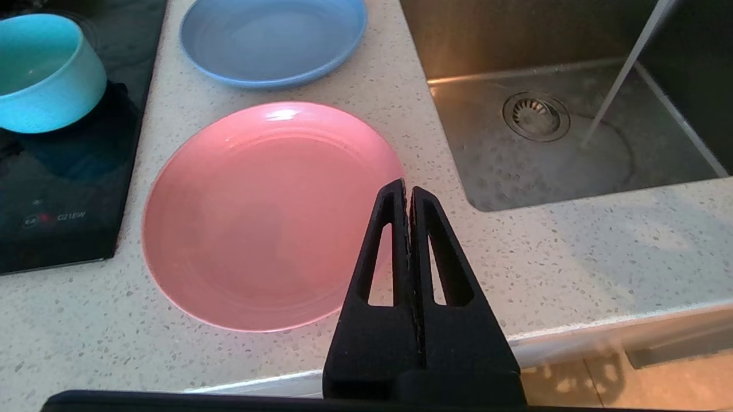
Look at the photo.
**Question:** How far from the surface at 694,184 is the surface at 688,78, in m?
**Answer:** Around 0.458 m.

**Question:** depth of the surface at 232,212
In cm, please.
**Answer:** 30.8 cm from the camera.

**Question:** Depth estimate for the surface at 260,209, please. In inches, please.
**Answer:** Roughly 12.2 in.

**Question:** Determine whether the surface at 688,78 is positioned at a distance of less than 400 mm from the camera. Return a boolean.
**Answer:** False

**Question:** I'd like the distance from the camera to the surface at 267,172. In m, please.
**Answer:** The camera is 0.327 m from the surface at 267,172.

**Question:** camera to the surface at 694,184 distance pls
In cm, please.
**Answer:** It's 32.0 cm away.

